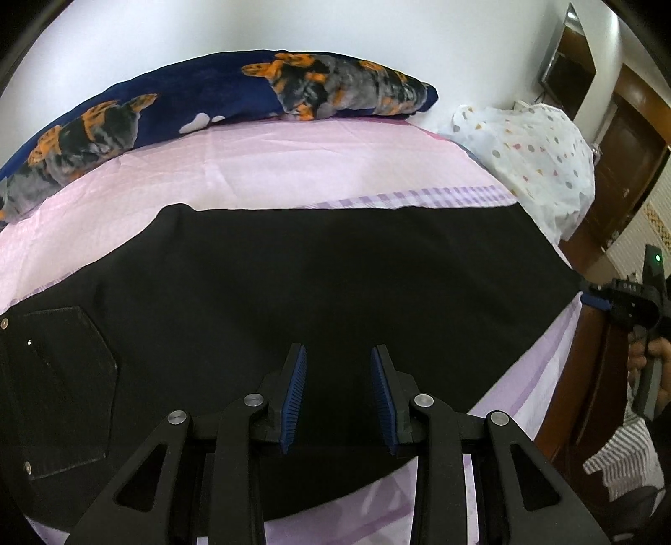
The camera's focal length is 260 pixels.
Estimate the true distance between pixel x=408, y=401 and pixel x=481, y=181.

18.6 in

Please report the distance between the lens and pixel x=230, y=234.

7.7 in

Is pixel x=329, y=310 more in the foreground than pixel x=164, y=473?

no

Give the depth of pixel x=426, y=268 relative to the camera.

8.8 in

How far does pixel x=408, y=401 lie from the point of view of this shot?

3.1 in

Determine whether pixel x=481, y=181 is located at a distance greater than 7 in from the camera.

yes

Work out how far pixel x=329, y=310 is from pixel x=426, y=268.

4.0 in

camera to pixel x=224, y=289 distance pls

6.6 in

